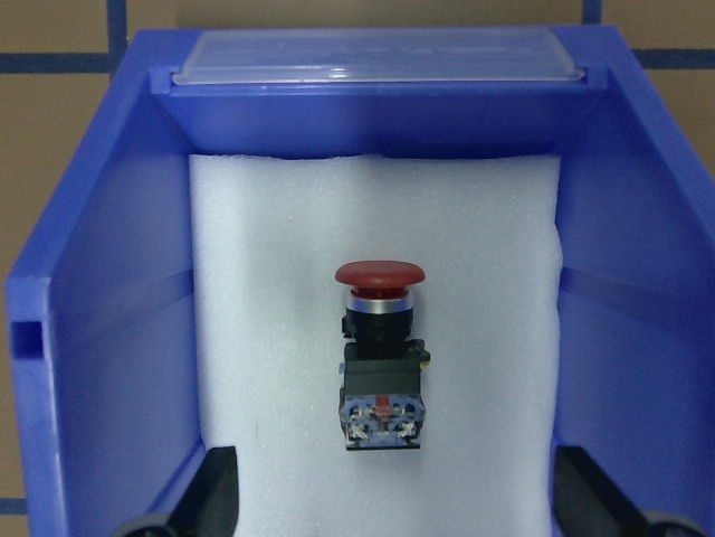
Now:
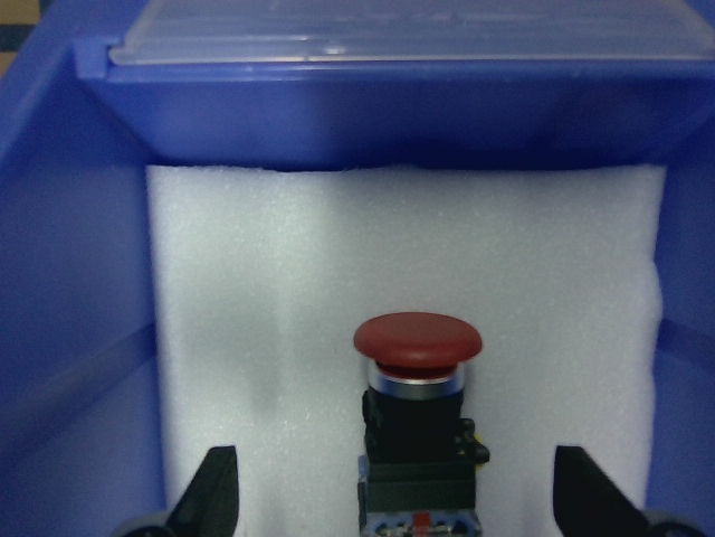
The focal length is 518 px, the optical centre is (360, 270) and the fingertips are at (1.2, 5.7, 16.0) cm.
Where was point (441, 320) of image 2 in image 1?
[398, 263]
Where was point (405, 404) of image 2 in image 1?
[370, 317]
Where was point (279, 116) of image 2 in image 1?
[285, 120]
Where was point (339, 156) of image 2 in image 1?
[326, 148]
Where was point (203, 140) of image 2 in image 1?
[230, 136]
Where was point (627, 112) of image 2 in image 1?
[528, 117]
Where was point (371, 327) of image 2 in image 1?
[348, 266]
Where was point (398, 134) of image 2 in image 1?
[366, 132]
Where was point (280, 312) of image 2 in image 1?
[284, 261]
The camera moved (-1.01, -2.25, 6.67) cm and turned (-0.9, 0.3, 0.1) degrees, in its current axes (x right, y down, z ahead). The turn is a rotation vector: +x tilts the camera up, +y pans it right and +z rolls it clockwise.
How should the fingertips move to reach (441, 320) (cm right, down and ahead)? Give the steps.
In image 1: (398, 263)
Lens distortion: small
Corrected for the turn = (398, 263) rotated by (0.9, -0.3, -0.1) degrees = (395, 255)
Shift in y = 255 − 320 = -65 px
Pixels from centre = 255 − 270 = -15 px
Depth = (focal length × move down − pixels from centre × move ahead) / shift = (518 × (-2.25) − (-15) × 6.67) / (-65) = (-1165.5 − (-100.05)) / (-65) = -1065.45 / (-65) = 16.4 cm
Right of the camera = (x − centre x) × depth / focal length = (441 − 360) × 16.4 / 518 = 2.6 cm
Down from the camera = (y − centre y) × depth / focal length = (320 − 270) × 16.4 / 518 = 1.6 cm
Offset = (right, down, depth) − fingertips = (2.6, 1.6, 16.4) − (1.2, 5.7, 16.0) = (1.4, -4.1, 0.4) cm
Between the fingers? no
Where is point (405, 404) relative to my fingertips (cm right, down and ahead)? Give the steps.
In image 1: (370, 317)
Lens distortion: small
Corrected for the turn = (370, 317) rotated by (0.9, -0.3, -0.1) degrees = (367, 309)
Shift in y = 309 − 404 = -95 px
Pixels from centre = 309 − 270 = 39 px
Depth = (focal length × move down − pixels from centre × move ahead) / shift = (518 × (-2.25) − 39 × 6.67) / (-95) = (-1165.5 − 260.13) / (-95) = -1425.63 / (-95) = 15.0 cm
Right of the camera = (x − centre x) × depth / focal length = (405 − 360) × 15.0 / 518 = 1.3 cm
Down from the camera = (y − centre y) × depth / focal length = (404 − 270) × 15.0 / 518 = 3.9 cm
Offset = (right, down, depth) − fingertips = (1.3, 3.9, 15.0) − (1.2, 5.7, 16.0) = (0.1, -1.8, -1.0) cm
Between the fingers? no
